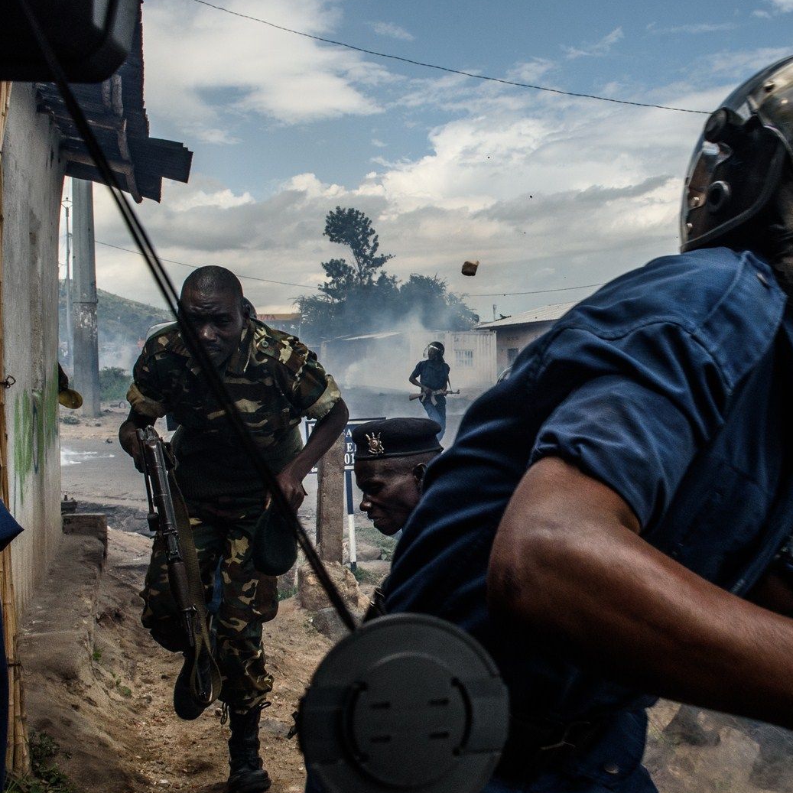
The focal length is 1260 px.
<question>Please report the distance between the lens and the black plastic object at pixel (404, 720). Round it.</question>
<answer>roughly 1.2 m</answer>
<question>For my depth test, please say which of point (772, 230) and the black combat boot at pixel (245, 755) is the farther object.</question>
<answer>the black combat boot at pixel (245, 755)</answer>
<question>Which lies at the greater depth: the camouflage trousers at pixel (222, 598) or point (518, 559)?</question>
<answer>the camouflage trousers at pixel (222, 598)</answer>
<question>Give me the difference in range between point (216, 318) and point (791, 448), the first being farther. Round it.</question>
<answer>roughly 2.1 m</answer>
